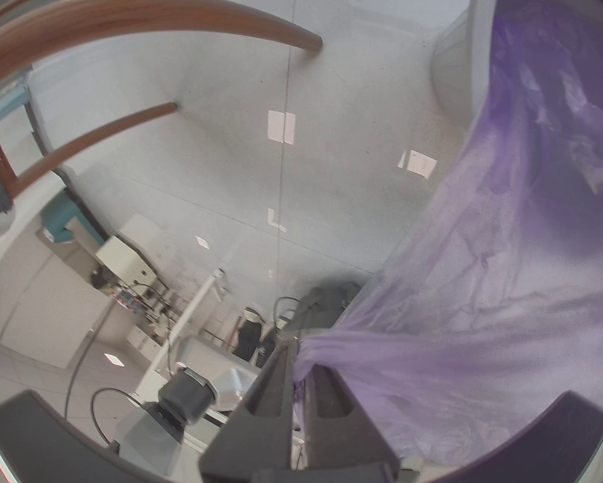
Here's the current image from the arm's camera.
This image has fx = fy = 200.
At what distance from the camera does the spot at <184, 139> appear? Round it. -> 45 cm
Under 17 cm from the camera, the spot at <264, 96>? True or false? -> False
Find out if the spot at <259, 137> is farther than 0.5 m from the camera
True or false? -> False
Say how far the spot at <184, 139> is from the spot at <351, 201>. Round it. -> 47 cm
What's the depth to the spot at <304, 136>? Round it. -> 34 cm
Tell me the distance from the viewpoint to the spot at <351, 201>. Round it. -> 41 cm
